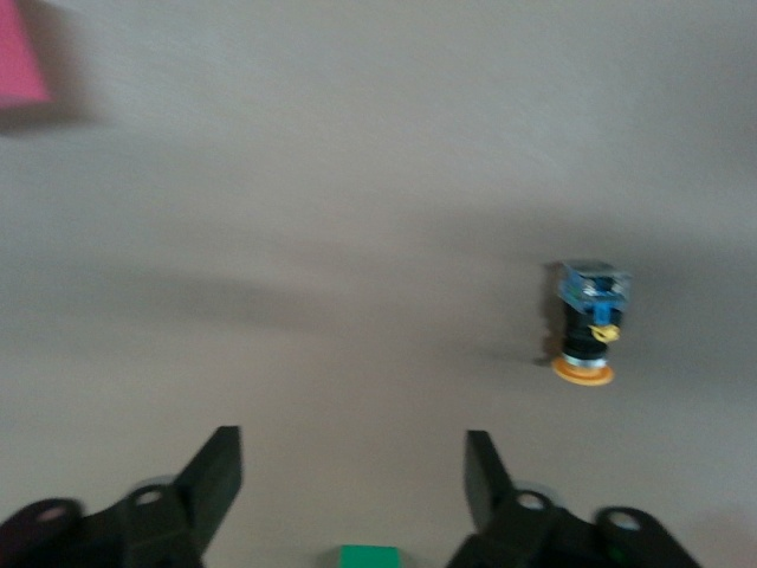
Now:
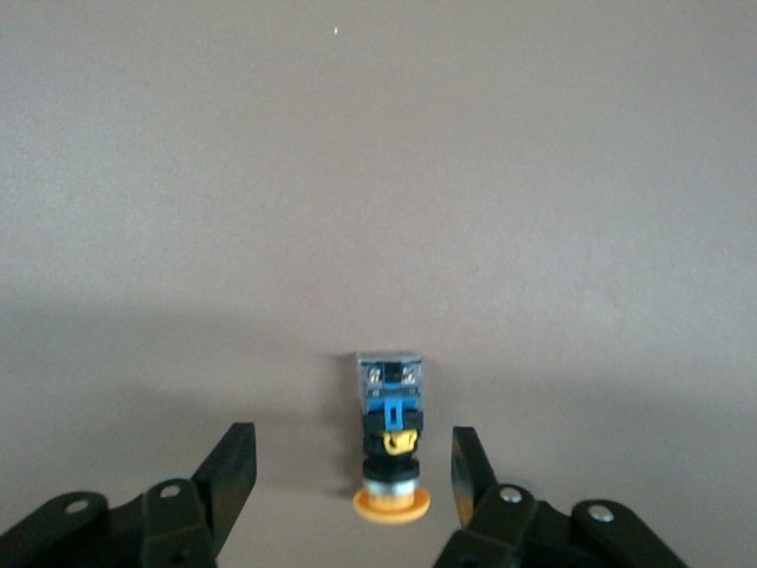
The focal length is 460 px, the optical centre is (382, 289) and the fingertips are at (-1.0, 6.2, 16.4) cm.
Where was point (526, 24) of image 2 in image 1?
out of view
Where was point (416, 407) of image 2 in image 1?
[620, 309]
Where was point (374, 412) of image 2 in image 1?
[586, 312]
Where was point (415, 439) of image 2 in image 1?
[619, 332]
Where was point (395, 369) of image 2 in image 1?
[607, 281]
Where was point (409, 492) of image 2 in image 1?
[598, 366]
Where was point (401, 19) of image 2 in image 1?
out of view
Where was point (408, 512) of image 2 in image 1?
[595, 379]
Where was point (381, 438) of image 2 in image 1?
[589, 329]
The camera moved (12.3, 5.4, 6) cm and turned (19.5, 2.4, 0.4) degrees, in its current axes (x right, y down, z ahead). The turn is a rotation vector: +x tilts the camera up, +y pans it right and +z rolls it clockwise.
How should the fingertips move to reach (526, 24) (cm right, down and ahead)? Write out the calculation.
Same point in image 1: out of view, so can't triangulate
Depth ≈ 26.1 cm
Right of the camera ≈ 8.3 cm
Down from the camera ≈ -15.2 cm
Offset = (right, down, depth) - fingertips = (8.3, -15.2, 26.1) - (-1.0, 6.2, 16.4) = (9.3, -21.4, 9.7) cm
Between the fingers? no
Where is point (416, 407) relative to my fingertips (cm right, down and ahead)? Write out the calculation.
Same point in image 1: (620, 309)
Lens distortion: small
With the camera's turn undone = (620, 309) rotated by (-19.5, -2.4, -0.4) degrees = (613, 471)
Disparity in x = 613 - 416 = 197 px
Pixels from centre = 613 - 382 = 231 px
Depth = (focal length × move right - pixels from centre × move ahead) / disparity = (460 × 12.3 - 231 × 6) / 197 = (5658 - 1386) / 197 = 4272 / 197 = 21.7 cm
Right of the camera = (x - centre x) × depth / focal length = (416 - 382) × 21.7 / 460 = 1.6 cm
Down from the camera = (y - centre y) × depth / focal length = (407 - 289) × 21.7 / 460 = 5.6 cm
Offset = (right, down, depth) - fingertips = (1.6, 5.6, 21.7) - (-1.0, 6.2, 16.4) = (2.6, -0.6, 5.3) cm
Between the fingers? no
